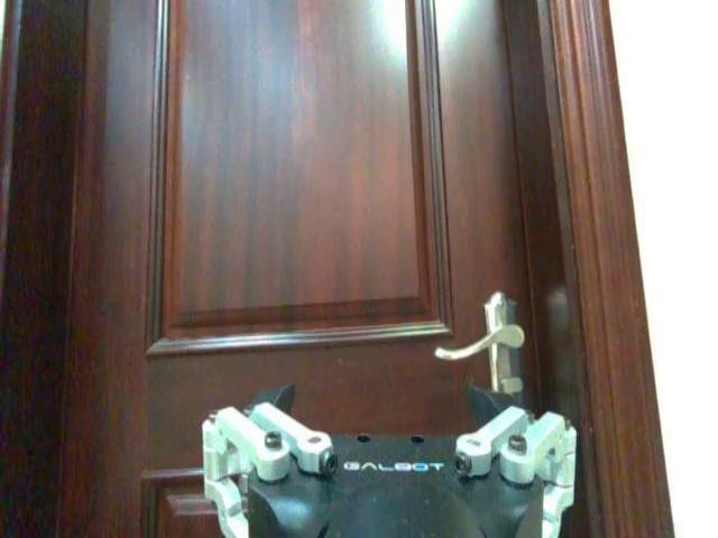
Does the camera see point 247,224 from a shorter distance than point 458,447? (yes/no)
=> no
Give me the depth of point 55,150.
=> Point 55,150 appears at a camera distance of 51.3 centimetres.
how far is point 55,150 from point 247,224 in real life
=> From point 247,224 to point 55,150 it is 27.1 centimetres.
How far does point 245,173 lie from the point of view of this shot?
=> The camera depth at point 245,173 is 56.7 centimetres.
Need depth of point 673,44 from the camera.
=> The camera is separated from point 673,44 by 46.6 centimetres.
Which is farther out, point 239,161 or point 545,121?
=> Between point 239,161 and point 545,121, the greater distance from the camera belongs to point 239,161.
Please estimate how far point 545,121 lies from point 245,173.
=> The vector from point 545,121 to point 245,173 has a length of 43.2 centimetres.
